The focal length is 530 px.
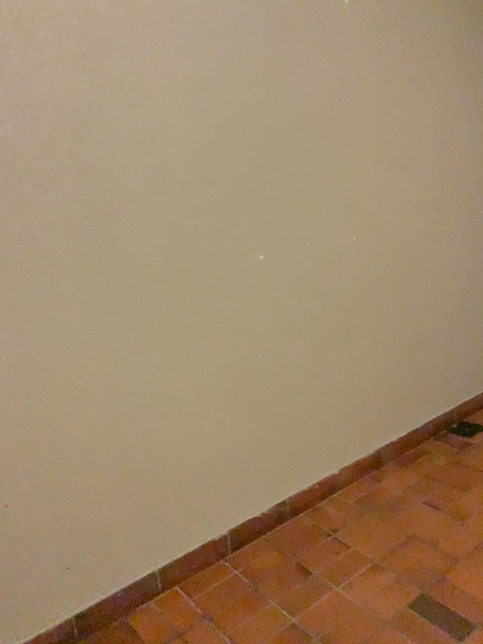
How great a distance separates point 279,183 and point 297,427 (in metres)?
0.97

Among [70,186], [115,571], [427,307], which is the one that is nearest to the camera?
[70,186]

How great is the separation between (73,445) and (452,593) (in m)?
1.31

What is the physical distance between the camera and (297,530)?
6.96 feet

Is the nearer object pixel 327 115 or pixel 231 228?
pixel 231 228

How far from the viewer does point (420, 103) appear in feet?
7.70

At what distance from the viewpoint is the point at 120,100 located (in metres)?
1.53

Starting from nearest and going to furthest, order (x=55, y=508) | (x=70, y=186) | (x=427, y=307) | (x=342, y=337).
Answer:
(x=70, y=186)
(x=55, y=508)
(x=342, y=337)
(x=427, y=307)

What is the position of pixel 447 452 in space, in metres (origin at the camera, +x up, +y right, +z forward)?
(-0.66, 1.00, 2.57)

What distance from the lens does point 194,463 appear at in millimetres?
1884

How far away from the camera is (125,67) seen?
60.0 inches

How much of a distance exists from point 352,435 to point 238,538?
0.70 meters

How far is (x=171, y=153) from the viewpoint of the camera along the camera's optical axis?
1649 millimetres

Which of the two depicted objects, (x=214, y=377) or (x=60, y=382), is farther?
(x=214, y=377)

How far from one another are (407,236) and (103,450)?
160 centimetres

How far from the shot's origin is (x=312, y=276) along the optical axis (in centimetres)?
210

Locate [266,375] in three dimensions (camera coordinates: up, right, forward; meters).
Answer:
(-0.23, 0.10, 2.04)

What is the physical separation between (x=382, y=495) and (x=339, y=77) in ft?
5.63

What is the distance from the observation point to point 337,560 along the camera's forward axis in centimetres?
194

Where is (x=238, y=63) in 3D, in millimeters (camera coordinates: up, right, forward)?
(828, -5, 1756)

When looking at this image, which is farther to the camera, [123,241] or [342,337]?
[342,337]

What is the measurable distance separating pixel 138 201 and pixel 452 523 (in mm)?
1690

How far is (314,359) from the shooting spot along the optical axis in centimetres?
218
